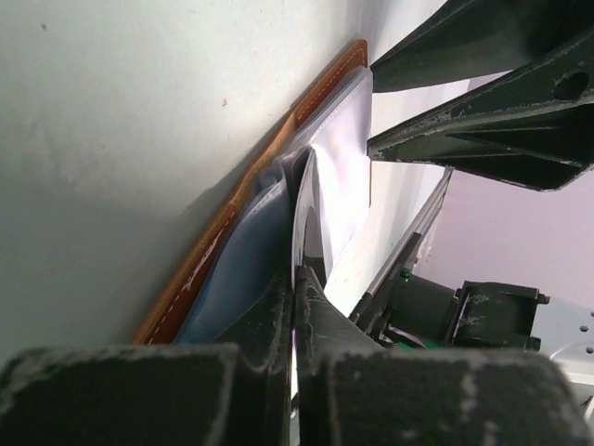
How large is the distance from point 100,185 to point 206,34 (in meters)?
0.042

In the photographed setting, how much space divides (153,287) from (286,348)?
4.7 cm

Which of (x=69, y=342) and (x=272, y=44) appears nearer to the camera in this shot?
(x=69, y=342)

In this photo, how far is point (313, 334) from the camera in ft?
0.269

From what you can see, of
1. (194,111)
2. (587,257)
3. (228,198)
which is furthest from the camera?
(587,257)

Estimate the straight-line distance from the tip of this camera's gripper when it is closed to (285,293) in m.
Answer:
0.039

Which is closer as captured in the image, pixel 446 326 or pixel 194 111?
pixel 194 111

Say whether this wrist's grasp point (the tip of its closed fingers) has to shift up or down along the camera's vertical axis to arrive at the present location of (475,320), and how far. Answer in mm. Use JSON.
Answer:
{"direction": "down", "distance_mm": 74}

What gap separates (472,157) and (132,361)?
16.8cm

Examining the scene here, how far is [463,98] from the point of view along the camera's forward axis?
140mm

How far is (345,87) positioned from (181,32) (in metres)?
0.088

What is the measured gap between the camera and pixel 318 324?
0.285 ft

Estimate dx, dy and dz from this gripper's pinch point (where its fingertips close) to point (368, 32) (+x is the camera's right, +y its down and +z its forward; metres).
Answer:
(0.033, -0.102, 0.025)

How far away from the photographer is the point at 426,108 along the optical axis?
1.071ft

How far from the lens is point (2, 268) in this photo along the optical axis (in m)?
0.067

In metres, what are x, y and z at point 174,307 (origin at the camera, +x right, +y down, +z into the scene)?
(-0.034, 0.023, 0.110)

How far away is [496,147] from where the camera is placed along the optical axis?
0.155m

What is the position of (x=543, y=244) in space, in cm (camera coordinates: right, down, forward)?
(39.8, 3.5, 63.9)

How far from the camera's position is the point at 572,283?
64.1cm

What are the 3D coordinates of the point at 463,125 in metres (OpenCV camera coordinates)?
(0.060, -0.035, 0.144)

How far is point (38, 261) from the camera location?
7.2 cm

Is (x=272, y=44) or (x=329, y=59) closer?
(x=272, y=44)

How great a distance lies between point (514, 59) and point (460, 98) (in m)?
0.053

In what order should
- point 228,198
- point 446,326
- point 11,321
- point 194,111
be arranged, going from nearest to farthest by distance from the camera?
point 11,321 → point 194,111 → point 228,198 → point 446,326

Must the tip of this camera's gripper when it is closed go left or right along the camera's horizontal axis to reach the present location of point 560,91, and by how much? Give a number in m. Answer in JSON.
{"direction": "right", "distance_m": 0.079}

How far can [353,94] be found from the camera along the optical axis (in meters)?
0.163

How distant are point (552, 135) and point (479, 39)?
0.156 ft
